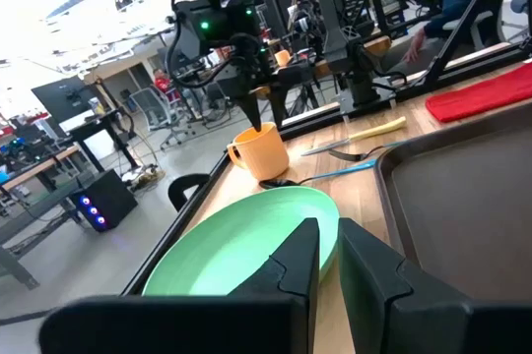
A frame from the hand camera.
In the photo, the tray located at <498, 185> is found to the right of the gripper.
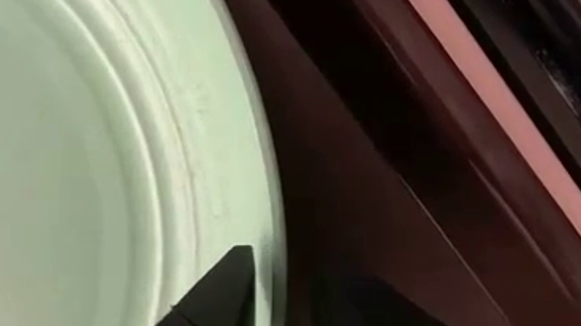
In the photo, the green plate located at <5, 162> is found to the left of the gripper.
